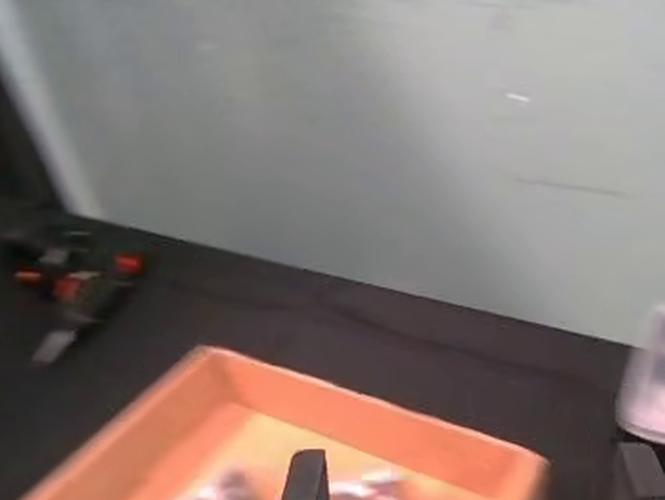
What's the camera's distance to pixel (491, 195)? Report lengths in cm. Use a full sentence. From the viewpoint of this photo, pixel (491, 195) is 74.2 cm away.
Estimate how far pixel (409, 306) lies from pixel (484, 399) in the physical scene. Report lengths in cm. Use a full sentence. The straight-line distance between pixel (484, 399) and pixel (409, 306) is 9.8 cm.
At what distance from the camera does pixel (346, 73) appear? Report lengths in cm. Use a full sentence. The photo places pixel (346, 73) at a depth of 76.7 cm.
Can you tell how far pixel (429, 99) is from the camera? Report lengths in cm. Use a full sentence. Relative to the camera, pixel (429, 99) sits at a depth of 72.3 cm.
